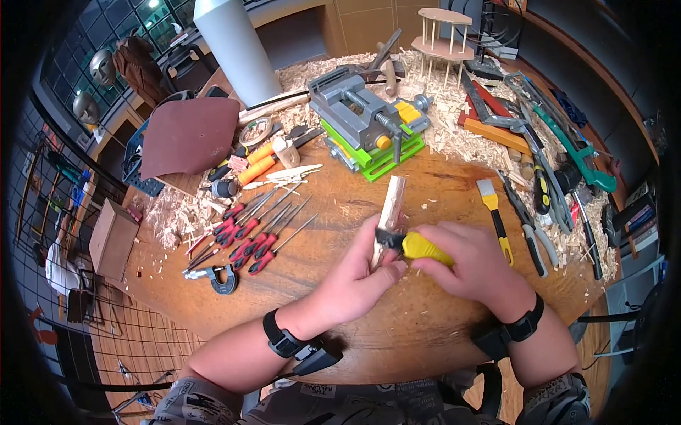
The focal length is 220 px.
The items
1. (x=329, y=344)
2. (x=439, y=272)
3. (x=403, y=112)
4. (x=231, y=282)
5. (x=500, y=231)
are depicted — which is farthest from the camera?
(x=403, y=112)

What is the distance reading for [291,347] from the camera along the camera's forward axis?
0.211 meters

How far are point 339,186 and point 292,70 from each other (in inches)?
17.46

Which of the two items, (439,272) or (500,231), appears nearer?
(439,272)

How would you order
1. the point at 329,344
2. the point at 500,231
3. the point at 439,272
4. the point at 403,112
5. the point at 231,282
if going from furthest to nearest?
the point at 403,112 > the point at 231,282 > the point at 500,231 > the point at 329,344 > the point at 439,272

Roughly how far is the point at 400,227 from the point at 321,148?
0.214 m

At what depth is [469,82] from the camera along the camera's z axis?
0.405 metres

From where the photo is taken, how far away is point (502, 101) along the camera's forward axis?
0.364 meters

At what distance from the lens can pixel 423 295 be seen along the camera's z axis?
27.3cm

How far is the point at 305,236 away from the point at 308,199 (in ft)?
0.212

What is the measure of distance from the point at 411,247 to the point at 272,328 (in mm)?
187

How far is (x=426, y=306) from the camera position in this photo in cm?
26.5

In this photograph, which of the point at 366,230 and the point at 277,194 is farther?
the point at 277,194

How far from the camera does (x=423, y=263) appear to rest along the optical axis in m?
0.224

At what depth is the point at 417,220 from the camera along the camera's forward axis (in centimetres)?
31.8

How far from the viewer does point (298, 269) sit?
320 mm

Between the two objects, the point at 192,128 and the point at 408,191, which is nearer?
the point at 408,191

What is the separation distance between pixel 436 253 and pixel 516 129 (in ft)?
0.972

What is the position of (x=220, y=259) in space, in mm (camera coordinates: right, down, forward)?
(-218, 100, 348)

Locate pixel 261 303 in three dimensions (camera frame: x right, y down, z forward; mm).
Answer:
(-123, 156, 306)

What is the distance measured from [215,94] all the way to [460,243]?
2.063ft

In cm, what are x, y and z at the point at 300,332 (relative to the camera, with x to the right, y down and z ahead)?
(-4.4, 14.3, 21.3)

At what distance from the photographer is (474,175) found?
333 millimetres
